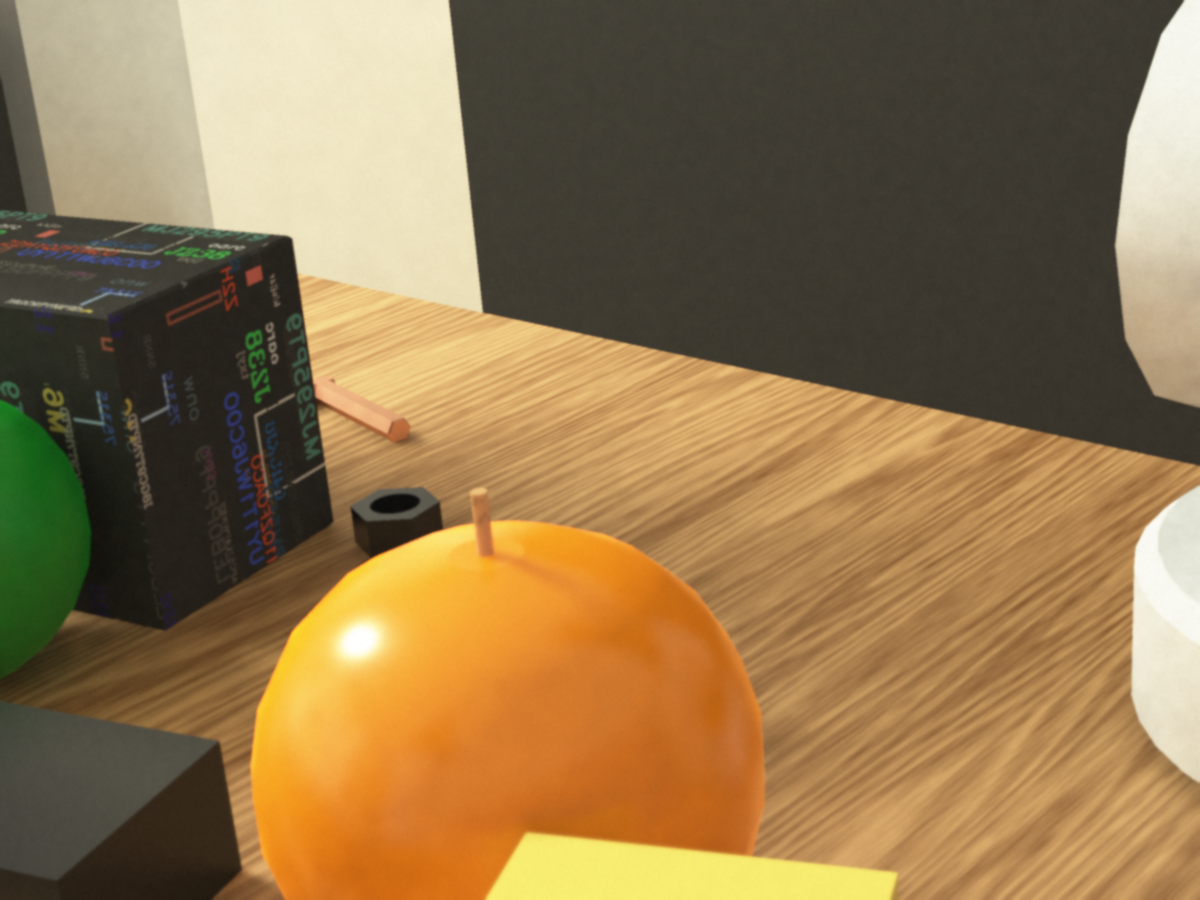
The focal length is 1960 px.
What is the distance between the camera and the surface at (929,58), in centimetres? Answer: 73.3
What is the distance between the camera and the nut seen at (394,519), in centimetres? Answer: 46.9
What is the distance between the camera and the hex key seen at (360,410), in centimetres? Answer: 55.5
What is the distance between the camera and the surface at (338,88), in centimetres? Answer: 271.5
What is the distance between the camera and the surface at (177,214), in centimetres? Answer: 277.5
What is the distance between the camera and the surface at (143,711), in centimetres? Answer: 41.1
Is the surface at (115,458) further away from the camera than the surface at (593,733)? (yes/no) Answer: yes
